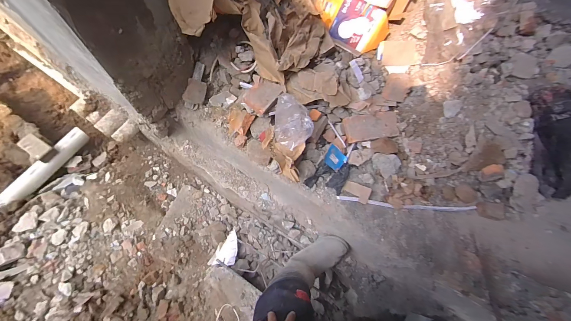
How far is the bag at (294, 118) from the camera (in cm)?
84.9
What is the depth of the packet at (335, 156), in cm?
96.1
